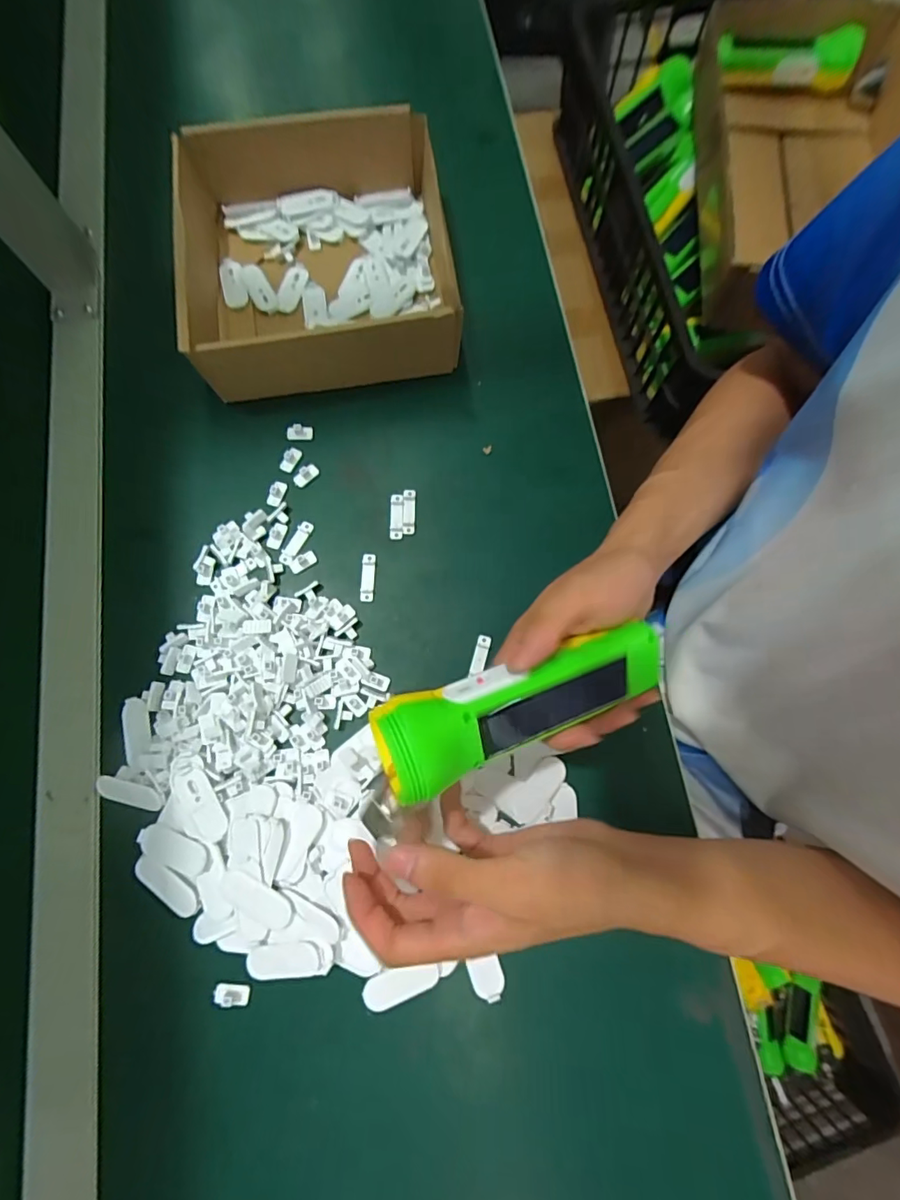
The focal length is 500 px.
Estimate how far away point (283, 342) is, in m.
0.37
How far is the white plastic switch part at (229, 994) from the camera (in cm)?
31.0
